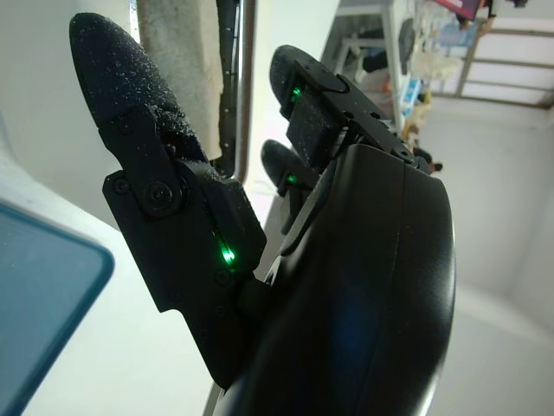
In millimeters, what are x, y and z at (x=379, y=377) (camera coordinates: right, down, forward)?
(21, 33, 49)

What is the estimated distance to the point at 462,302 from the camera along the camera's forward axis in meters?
3.220

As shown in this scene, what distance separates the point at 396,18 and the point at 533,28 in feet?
11.054

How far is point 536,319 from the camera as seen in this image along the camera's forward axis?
109.25 inches

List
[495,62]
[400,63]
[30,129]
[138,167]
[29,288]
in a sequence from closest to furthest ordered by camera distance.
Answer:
[138,167]
[30,129]
[29,288]
[400,63]
[495,62]

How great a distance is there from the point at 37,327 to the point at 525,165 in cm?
508.7

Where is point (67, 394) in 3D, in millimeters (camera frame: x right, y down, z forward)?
(-249, 238, 314)

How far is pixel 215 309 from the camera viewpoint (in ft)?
0.221

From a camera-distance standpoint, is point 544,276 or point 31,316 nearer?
point 31,316

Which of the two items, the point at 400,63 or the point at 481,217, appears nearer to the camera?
the point at 400,63

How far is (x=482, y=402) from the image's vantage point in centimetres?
266.7

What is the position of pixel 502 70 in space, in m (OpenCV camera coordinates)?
(3.305, -1.867, 3.561)

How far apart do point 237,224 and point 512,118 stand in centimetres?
543.2

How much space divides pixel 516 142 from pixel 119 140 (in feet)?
17.124

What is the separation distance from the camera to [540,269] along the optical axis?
294.8 centimetres

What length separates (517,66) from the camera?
3.347 metres

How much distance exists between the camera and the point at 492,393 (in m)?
2.657

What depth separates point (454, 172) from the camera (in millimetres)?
3994

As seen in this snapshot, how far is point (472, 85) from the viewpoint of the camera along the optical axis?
13.295 feet

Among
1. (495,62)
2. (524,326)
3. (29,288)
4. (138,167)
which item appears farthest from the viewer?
(495,62)

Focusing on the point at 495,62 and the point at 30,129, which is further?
the point at 495,62

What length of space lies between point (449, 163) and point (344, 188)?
4947 millimetres

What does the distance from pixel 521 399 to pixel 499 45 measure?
4145 millimetres
